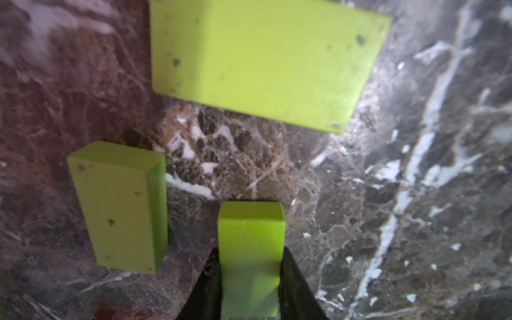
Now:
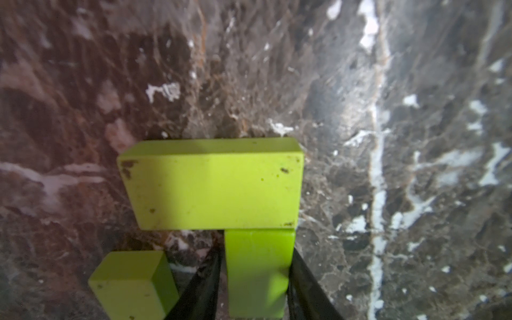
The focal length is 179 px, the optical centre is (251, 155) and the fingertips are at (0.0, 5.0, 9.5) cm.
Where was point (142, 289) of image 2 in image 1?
[134, 183]
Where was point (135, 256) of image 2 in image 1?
[129, 149]
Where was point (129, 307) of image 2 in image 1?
[111, 206]
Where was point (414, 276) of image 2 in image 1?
[422, 247]
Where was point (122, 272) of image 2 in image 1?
[111, 158]
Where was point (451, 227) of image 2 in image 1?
[481, 197]
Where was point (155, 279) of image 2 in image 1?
[149, 179]
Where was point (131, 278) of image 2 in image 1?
[123, 166]
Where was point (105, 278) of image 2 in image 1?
[90, 158]
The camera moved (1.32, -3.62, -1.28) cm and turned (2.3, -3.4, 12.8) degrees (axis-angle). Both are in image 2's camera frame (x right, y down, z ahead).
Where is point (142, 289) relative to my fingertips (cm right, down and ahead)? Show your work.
In image 1: (134, 183)
Lens distortion: small, but non-square pixels can throw off triangulation
Depth by eye ≈ 8.4 cm
Right of the camera ≈ -5.1 cm
Down from the camera ≈ 5.9 cm
Offset = (right, down, depth) - fingertips = (-5.1, 5.9, 8.4) - (0.0, 5.0, 9.5) = (-5.1, 0.9, -1.1) cm
Is that point where the fingertips would close? no
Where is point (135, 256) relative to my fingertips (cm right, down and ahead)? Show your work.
In image 1: (129, 149)
Lens distortion: small, but non-square pixels can throw off triangulation
Depth by eye ≈ 9.1 cm
Right of the camera ≈ -5.9 cm
Down from the camera ≈ 4.8 cm
Offset = (right, down, depth) - fingertips = (-5.9, 4.8, 9.1) - (0.0, 5.0, 9.5) = (-5.9, -0.2, -0.4) cm
Is that point where the fingertips would close? no
